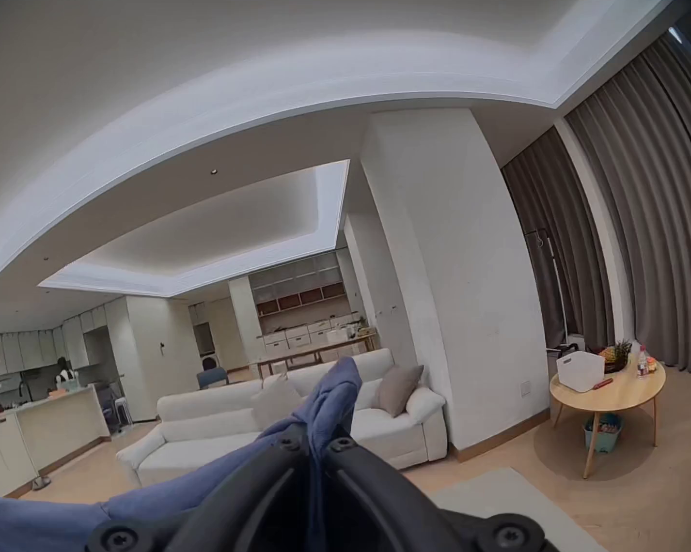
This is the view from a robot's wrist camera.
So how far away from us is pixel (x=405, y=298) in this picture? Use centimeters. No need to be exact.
The camera is 207 centimeters from pixel (x=405, y=298).
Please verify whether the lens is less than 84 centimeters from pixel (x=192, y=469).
no
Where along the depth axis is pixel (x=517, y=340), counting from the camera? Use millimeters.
Depth: 1582 millimeters.
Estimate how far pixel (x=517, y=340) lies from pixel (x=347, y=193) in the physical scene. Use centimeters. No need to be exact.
227 centimeters
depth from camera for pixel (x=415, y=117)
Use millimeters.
1714 millimeters, roughly.
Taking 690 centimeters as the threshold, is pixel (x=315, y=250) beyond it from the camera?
no
